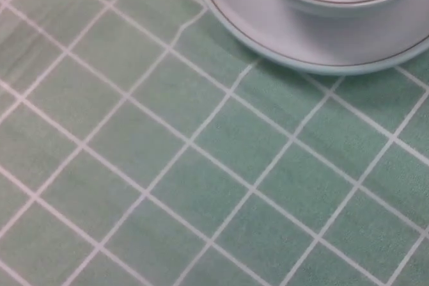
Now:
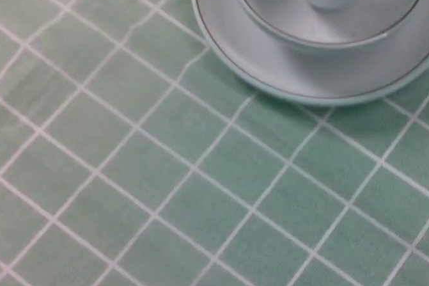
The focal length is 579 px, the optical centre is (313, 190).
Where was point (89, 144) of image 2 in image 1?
[74, 114]
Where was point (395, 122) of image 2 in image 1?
[409, 94]
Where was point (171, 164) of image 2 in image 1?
[164, 137]
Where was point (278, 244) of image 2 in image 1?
[280, 226]
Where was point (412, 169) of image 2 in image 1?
[427, 147]
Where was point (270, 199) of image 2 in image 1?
[271, 178]
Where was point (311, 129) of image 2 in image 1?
[318, 101]
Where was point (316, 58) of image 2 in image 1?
[324, 23]
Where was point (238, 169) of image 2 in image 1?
[237, 145]
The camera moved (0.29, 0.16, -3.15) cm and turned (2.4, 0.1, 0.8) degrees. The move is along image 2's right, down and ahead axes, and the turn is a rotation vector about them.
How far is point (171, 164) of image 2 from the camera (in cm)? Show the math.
In image 1: (164, 137)
Lens distortion: small
Without the rotation = (164, 137) rotated by (-2.4, -0.1, -0.8) degrees = (163, 163)
Shift in x = 163 − 171 = -8 px, too small to triangulate
Depth ≈ 37.9 cm
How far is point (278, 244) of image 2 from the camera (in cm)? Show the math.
In image 1: (280, 226)
Lens distortion: small
Without the rotation = (280, 226) rotated by (-2.4, -0.1, -0.8) degrees = (280, 251)
Shift in y = 251 − 244 = 7 px, too small to triangulate
Depth ≈ 36.8 cm
